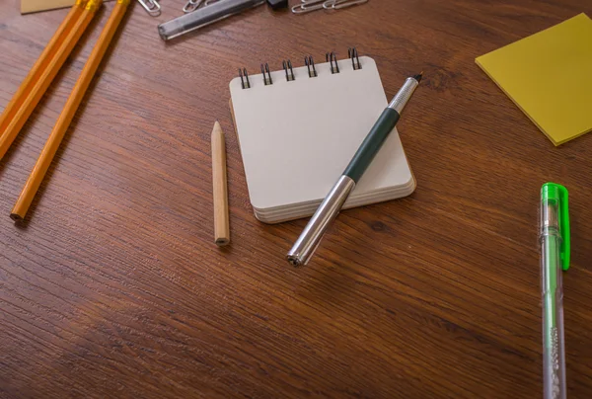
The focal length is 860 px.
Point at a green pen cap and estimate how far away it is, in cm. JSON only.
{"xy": [557, 216], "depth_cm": 43.9}
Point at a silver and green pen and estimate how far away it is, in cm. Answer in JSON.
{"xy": [351, 176], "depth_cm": 44.2}
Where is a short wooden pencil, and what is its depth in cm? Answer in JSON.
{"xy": [220, 188], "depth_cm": 46.0}
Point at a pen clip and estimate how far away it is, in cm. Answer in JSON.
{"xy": [564, 227], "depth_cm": 43.9}
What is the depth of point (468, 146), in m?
0.472
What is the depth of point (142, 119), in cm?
49.4
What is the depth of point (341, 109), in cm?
47.3
